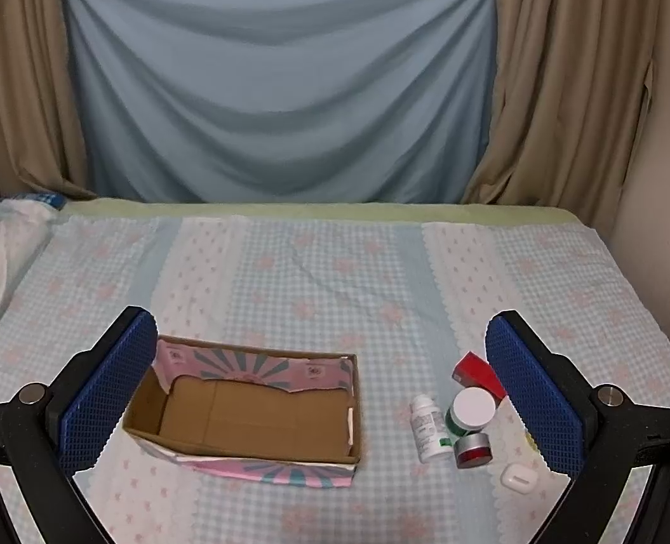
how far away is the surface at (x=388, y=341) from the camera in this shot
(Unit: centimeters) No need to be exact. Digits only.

70

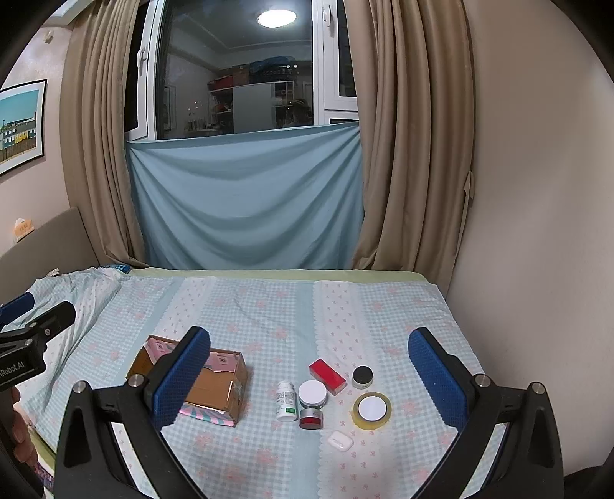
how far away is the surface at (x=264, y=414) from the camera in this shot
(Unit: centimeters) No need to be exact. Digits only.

49

